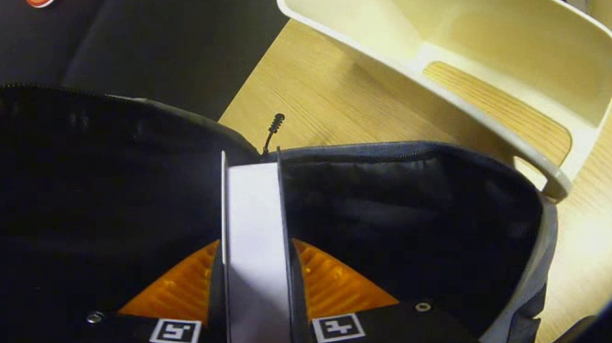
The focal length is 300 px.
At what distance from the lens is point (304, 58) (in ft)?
1.385

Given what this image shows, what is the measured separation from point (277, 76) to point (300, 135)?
13.8cm

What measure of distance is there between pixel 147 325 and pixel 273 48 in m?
0.508

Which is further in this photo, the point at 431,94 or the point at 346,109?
the point at 346,109

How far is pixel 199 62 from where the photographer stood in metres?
0.431

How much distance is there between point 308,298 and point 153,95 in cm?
46.1

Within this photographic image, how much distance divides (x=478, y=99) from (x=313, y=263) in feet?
0.761

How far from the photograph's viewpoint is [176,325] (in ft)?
0.235

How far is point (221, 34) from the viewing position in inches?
16.36

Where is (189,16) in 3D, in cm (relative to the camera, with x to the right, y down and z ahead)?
(-17.2, -26.6, 36.3)

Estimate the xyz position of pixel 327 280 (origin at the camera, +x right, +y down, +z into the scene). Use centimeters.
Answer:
(1.1, 5.1, 11.4)

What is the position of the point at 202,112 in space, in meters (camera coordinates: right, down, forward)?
(-0.192, -0.123, 0.510)

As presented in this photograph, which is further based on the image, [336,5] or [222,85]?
[222,85]

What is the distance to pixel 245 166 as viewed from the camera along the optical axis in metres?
0.162

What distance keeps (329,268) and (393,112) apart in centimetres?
23.9

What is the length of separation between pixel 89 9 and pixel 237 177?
376 millimetres

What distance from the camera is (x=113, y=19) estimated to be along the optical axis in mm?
297

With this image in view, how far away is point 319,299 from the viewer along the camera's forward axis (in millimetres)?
101

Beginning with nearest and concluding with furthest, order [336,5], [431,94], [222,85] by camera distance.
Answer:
[431,94] → [336,5] → [222,85]

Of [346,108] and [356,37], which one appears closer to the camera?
[356,37]

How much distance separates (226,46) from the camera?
437 millimetres

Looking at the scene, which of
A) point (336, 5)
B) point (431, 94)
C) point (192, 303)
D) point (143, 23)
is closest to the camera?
point (192, 303)

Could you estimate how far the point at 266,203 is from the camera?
0.150 metres
